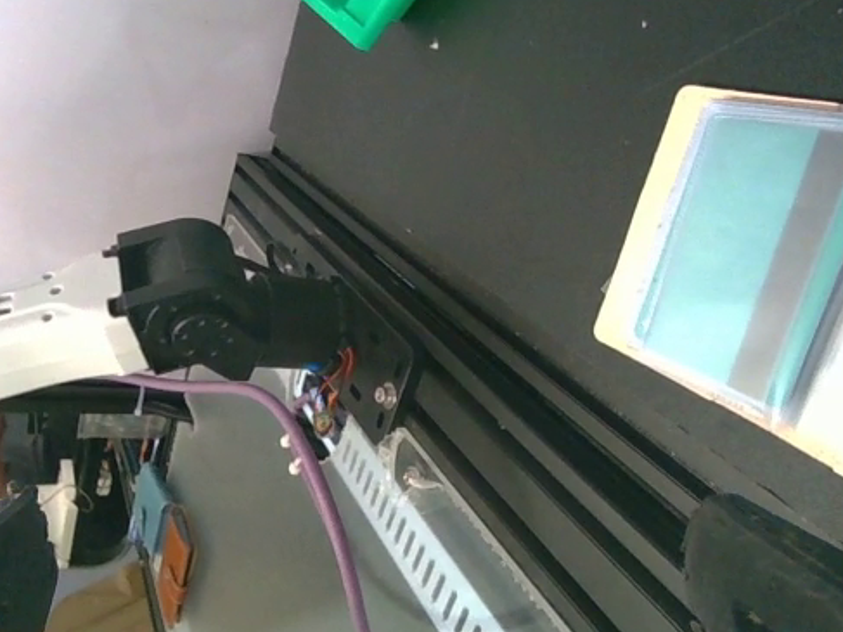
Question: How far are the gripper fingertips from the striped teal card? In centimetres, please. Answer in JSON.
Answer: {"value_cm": 19.1}

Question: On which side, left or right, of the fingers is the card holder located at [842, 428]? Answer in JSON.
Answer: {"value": "right"}

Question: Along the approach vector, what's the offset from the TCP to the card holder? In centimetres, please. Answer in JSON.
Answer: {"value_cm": 9.1}

